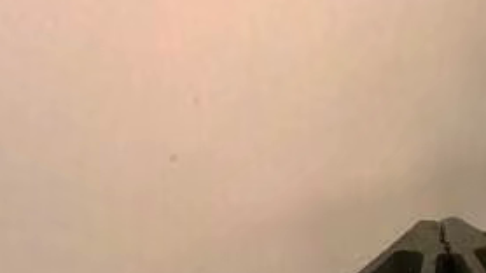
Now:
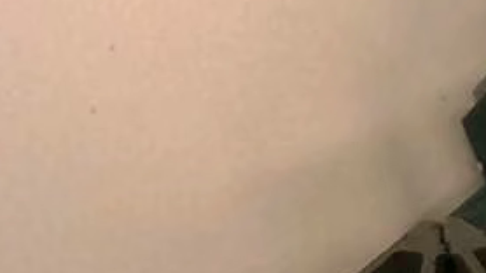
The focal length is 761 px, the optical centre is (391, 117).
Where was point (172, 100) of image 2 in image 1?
[248, 151]
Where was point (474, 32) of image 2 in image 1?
out of view
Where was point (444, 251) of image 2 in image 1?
on the gripper
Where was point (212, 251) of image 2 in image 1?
out of view
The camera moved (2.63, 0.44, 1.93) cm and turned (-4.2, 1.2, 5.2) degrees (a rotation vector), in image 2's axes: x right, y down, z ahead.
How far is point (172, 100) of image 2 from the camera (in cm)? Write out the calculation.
Match in image 1: (248, 151)
Lens distortion: small
Without the rotation = (248, 151) rotated by (4.2, -1.2, -5.2) degrees = (233, 109)
Disparity in x = 233 - 172 = 61 px
Pixels from centre = 233 - 391 = -158 px
Depth = (focal length * move right - pixels from centre * move ahead) / disparity = (761 * 2.63 - (-158) * 1.93) / 61 = (2001.43 - (-304.94)) / 61 = 2306.37 / 61 = 37.8 cm
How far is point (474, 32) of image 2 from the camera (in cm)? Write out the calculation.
Match in image 1: out of view, so can't triangulate
Estimated depth: about 38.8 cm
